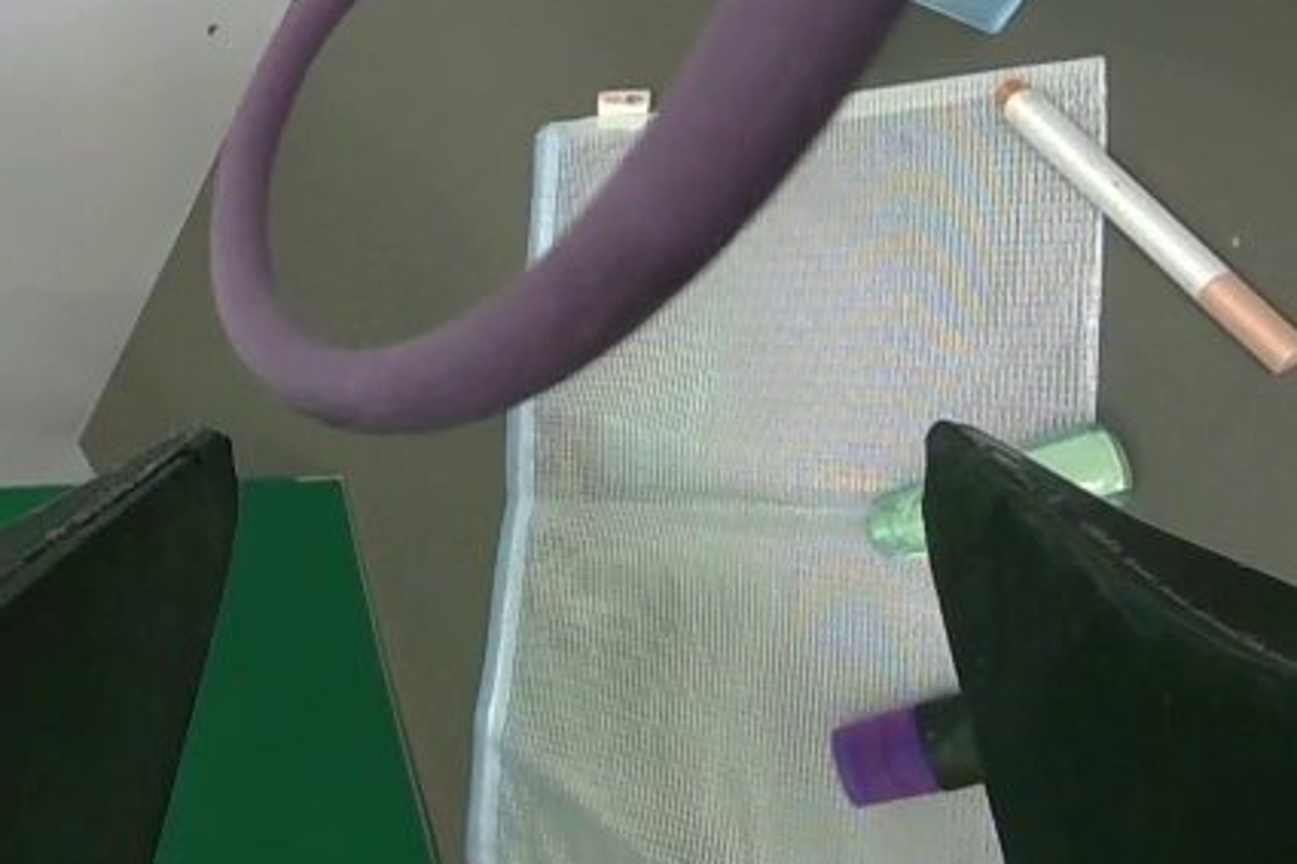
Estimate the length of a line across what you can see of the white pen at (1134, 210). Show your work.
Physical span: about 11.8 cm
Endpoints: (1012, 93), (1293, 363)
Span in pixels = sqrt((1293 - 1012)^2 + (363 - 93)^2) = 390 px
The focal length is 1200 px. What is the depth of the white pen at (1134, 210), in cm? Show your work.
Distance from the camera = focal length * physical span / span in pixels = 1200 * 11.8 / 390 = 36.3 cm
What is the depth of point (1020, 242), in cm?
39.4
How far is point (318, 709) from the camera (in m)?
0.529
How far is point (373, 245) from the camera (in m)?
0.608
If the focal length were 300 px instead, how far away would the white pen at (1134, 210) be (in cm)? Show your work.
Distance from the camera = focal length * physical span / span in pixels = 300 * 11.8 / 390 = 9.1 cm
